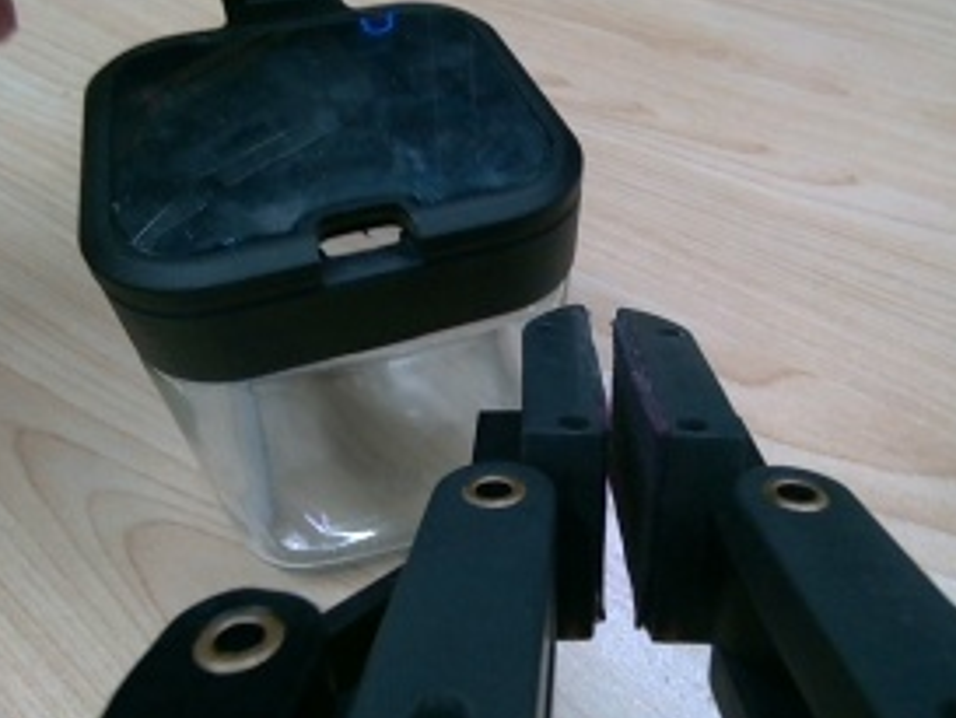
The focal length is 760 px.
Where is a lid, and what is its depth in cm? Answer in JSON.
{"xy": [313, 127], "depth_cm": 11.9}
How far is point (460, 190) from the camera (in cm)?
11.0
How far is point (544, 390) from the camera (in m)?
0.084
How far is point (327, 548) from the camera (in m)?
0.162
